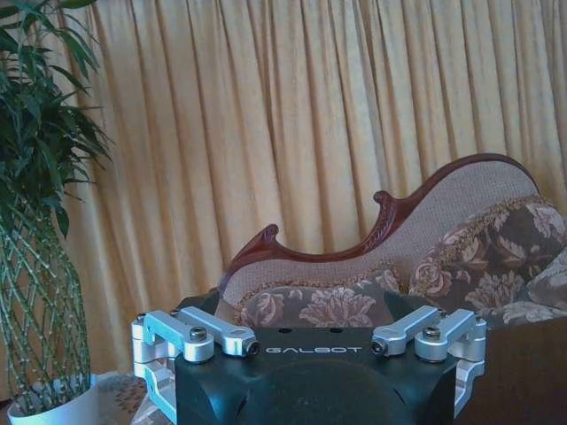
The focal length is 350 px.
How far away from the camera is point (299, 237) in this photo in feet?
7.297

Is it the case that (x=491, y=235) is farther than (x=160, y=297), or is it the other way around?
(x=160, y=297)

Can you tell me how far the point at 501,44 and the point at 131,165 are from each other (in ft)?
8.086

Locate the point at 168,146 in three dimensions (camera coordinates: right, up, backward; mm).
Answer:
(-699, 427, -2101)

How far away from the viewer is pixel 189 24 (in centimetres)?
206.6

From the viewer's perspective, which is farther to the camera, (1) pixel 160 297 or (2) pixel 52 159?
(1) pixel 160 297

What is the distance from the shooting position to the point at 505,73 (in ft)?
7.384

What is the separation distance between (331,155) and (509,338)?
1.791 m

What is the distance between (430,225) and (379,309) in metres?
0.512

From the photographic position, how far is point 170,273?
2174 mm

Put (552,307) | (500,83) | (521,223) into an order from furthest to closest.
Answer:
(500,83), (521,223), (552,307)

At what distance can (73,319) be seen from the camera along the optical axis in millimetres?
1543

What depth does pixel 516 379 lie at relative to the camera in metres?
0.396

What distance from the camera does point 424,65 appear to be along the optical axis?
2.222 m

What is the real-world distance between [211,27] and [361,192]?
1.352 meters

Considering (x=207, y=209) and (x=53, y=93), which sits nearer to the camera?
(x=53, y=93)

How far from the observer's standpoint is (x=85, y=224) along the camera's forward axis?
2.072 meters

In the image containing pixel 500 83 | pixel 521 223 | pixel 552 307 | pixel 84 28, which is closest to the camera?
pixel 552 307

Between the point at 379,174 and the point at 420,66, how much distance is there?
755 millimetres

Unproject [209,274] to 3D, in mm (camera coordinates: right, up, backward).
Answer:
(-471, -355, -2184)

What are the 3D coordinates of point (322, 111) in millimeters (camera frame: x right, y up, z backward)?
(237, 661, -2168)

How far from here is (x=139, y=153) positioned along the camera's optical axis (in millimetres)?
2088

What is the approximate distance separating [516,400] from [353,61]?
6.970 feet
